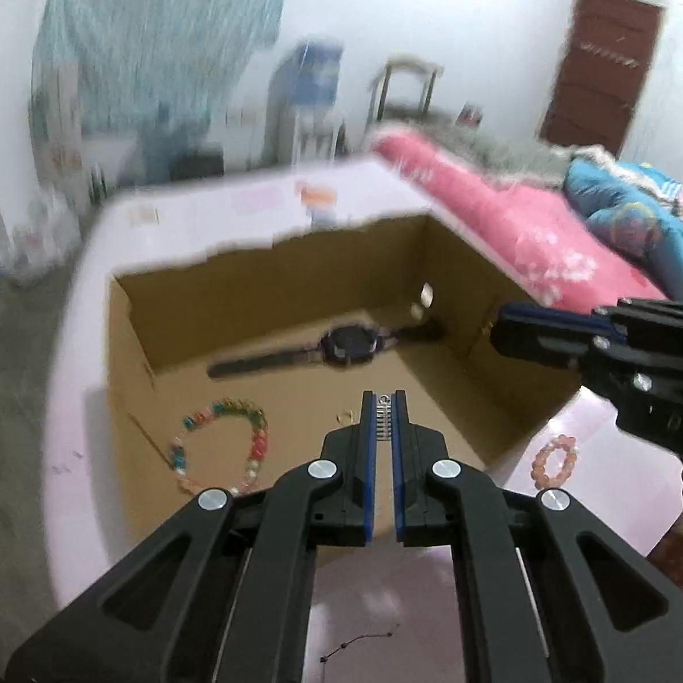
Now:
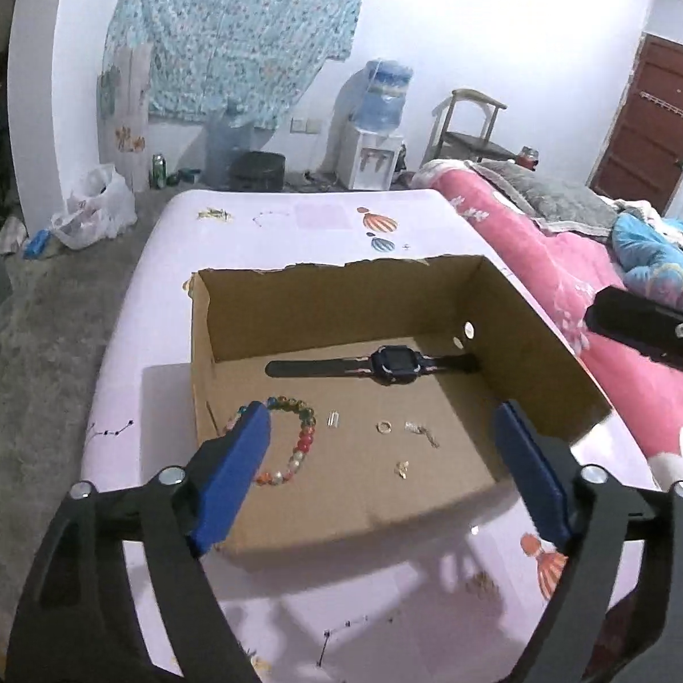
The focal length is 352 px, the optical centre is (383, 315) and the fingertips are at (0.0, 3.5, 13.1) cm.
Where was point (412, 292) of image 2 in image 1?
[356, 264]
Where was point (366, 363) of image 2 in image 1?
[317, 349]
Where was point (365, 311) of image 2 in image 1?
[308, 292]
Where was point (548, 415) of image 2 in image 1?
[526, 382]
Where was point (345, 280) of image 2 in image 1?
[279, 261]
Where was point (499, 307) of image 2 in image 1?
[455, 267]
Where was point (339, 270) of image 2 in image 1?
[269, 251]
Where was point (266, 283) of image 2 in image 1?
[190, 276]
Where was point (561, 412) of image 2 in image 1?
[541, 377]
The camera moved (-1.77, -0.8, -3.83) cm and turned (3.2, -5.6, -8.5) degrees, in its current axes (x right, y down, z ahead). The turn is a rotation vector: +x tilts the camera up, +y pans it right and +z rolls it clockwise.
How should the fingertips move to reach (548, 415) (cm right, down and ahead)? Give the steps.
In image 1: (526, 382)
Lens distortion: too large to triangulate
Estimated depth ~ 29.9 cm
Right of the camera ~ 15.7 cm
Down from the camera ~ 9.5 cm
Offset = (right, down, depth) - fingertips = (15.7, 9.5, 29.9) - (0.0, 3.5, 13.1) = (15.7, 6.0, 16.8) cm
Between the fingers? no
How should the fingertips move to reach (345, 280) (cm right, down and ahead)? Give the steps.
In image 1: (279, 261)
Lens distortion: too large to triangulate
Estimated depth ~ 32.0 cm
Right of the camera = (x - centre x) * depth / focal length = (345 - 383) * 32.0 / 352 = -3.5 cm
Down from the camera = (y - centre y) * depth / focal length = (280 - 315) * 32.0 / 352 = -3.2 cm
Offset = (right, down, depth) - fingertips = (-3.5, -3.2, 32.0) - (0.0, 3.5, 13.1) = (-3.5, -6.7, 18.9) cm
Between the fingers? no
